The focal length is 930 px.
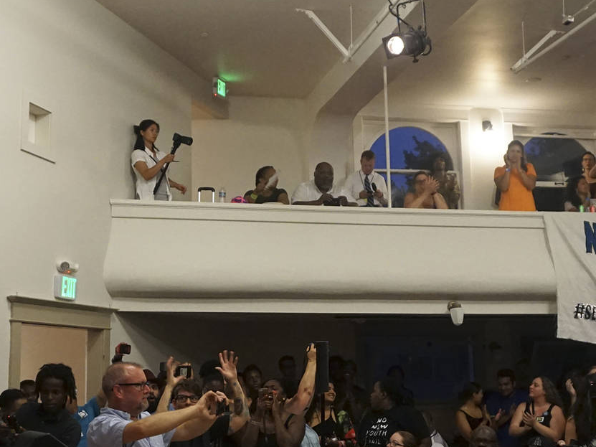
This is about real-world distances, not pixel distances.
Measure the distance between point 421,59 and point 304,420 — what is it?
210 inches

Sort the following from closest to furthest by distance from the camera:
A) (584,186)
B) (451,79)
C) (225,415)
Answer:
1. (225,415)
2. (584,186)
3. (451,79)

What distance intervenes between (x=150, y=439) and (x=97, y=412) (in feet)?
4.17

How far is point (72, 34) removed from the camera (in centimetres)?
741

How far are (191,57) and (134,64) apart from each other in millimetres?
1129

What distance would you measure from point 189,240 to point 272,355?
3.59 meters

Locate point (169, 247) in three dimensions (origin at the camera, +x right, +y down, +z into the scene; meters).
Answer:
(-1.03, 0.20, 7.41)

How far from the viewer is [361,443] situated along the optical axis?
21.1ft

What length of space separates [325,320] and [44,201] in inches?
173

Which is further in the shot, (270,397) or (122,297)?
(122,297)

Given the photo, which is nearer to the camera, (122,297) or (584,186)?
(122,297)

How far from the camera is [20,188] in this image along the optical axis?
6415 millimetres

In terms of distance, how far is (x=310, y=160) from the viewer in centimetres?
1091

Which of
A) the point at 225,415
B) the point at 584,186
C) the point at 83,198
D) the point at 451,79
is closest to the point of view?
the point at 225,415

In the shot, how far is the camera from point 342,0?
27.1 feet

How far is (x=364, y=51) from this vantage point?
28.7 feet

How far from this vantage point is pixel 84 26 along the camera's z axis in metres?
7.65

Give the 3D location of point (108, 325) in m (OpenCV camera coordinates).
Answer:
(-1.53, 0.82, 7.46)

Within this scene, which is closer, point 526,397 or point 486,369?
point 526,397

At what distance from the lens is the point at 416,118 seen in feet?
38.1

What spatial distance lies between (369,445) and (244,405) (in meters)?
1.83

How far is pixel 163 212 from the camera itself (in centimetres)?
751

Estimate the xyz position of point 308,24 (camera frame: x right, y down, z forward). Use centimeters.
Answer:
(9, -190, 883)
